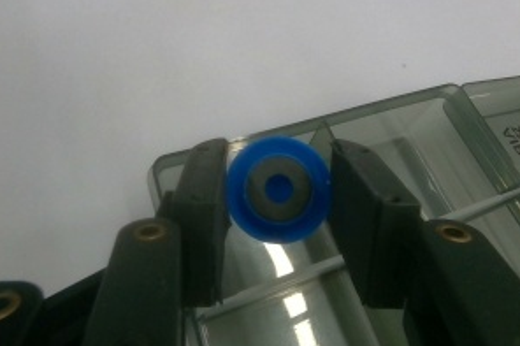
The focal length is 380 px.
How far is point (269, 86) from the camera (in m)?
0.197
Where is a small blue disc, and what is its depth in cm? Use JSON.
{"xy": [267, 192], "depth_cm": 8.6}
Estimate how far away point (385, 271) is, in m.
0.071
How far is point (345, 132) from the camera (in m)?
0.156
